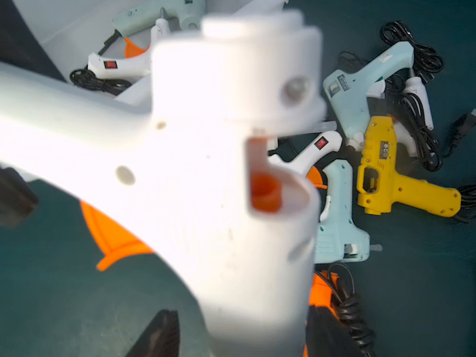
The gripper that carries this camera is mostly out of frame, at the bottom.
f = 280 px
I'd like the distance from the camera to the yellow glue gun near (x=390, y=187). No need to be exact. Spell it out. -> Thirty-three centimetres
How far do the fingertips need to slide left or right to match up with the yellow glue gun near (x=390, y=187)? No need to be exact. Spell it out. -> Eighteen centimetres to the right
